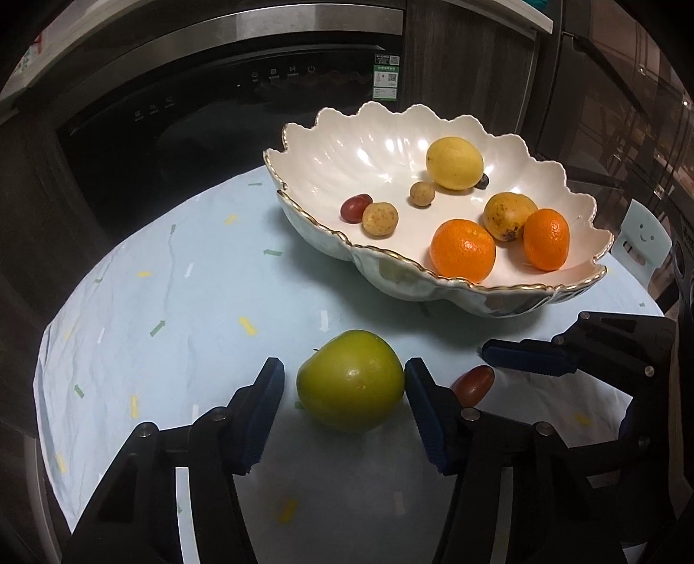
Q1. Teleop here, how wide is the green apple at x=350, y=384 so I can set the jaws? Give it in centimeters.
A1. Roughly 4.4 cm

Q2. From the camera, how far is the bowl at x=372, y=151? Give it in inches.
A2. Roughly 10.1 in

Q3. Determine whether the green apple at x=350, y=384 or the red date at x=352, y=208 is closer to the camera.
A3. The green apple

